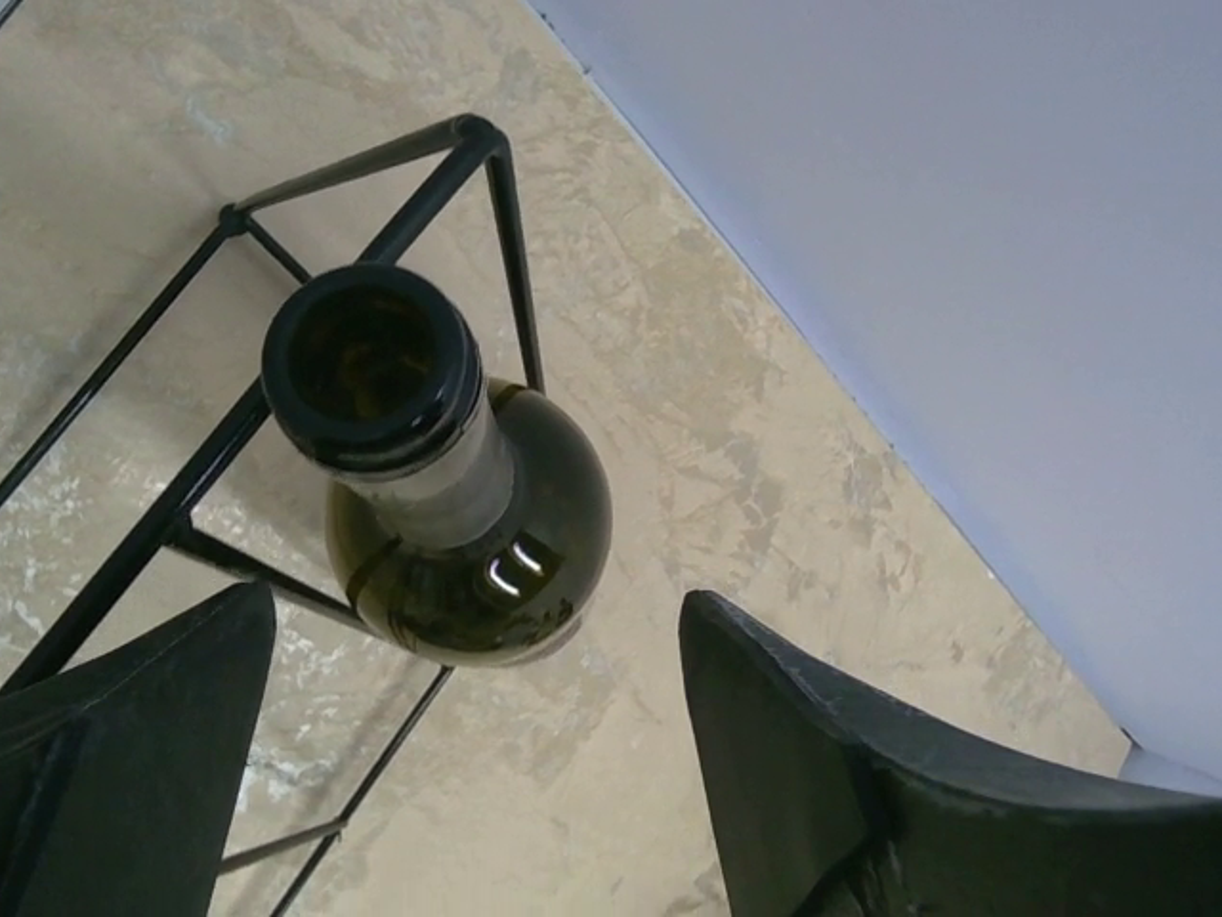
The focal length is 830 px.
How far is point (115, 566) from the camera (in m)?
0.123
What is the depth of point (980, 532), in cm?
62.2
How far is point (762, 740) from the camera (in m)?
0.100
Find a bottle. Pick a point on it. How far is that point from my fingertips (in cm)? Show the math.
Where the fingertips would meet: pixel (475, 599), depth ≈ 14.8 cm
Bottle: pixel (442, 597), depth ≈ 17.8 cm
Ahead = object depth − fingertip depth = 17.8 − 14.8 = 3.0 cm
Right of the fingertips ≈ -0.9 cm
Down from the fingertips ≈ 0.5 cm
Straight-line distance = √(ahead² + right² + down²) = √(3.0² + (-0.9)² + 0.5²) = 3.2 cm
